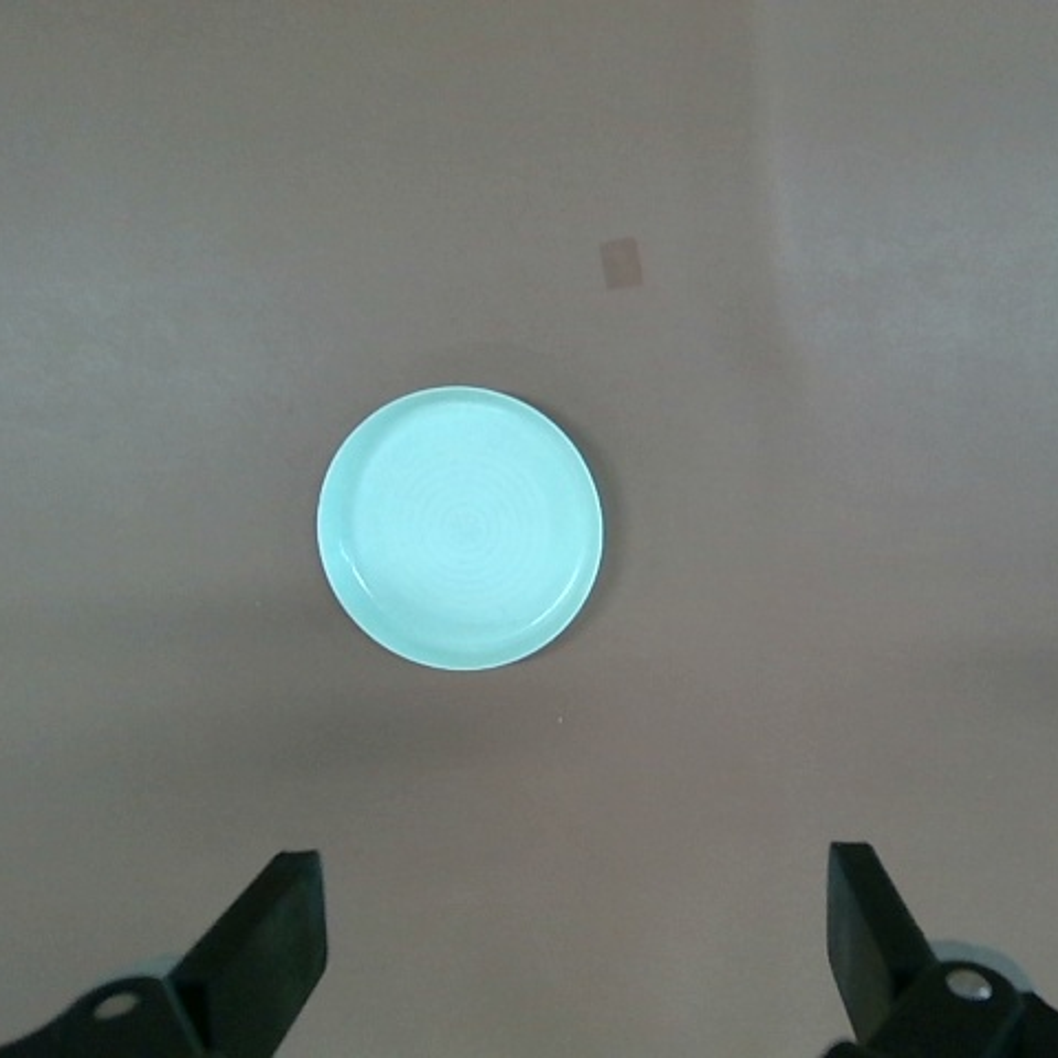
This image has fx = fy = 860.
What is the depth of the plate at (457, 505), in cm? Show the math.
Physical span ≈ 18.6 cm
Edge pixels: (318, 527), (602, 527)
Span in pixels = 602 - 318 = 284 px
Depth = focal length · physical span / span in pixels = 860 · 18.6 / 284 = 56.3 cm
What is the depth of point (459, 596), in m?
0.57
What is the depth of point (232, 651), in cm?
57.8
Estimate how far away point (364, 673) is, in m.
0.58
